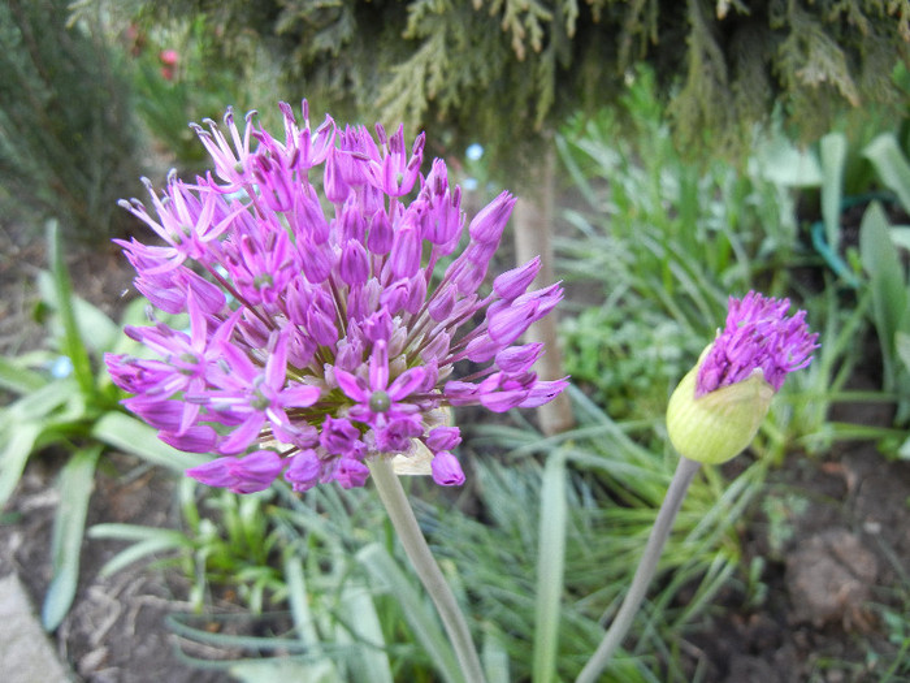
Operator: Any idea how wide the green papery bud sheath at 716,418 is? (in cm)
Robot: Around 2.3 centimetres across.
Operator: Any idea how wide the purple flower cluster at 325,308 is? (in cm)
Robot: Around 7.9 centimetres across.
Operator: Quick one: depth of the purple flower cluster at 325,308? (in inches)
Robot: 8.0 inches from the camera.
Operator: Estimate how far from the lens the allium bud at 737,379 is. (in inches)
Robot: About 8.4 inches.
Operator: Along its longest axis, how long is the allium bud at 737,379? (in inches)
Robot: I make the allium bud at 737,379 about 1.5 inches.
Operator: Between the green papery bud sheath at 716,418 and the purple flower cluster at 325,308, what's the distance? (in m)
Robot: That's roughly 0.080 metres.
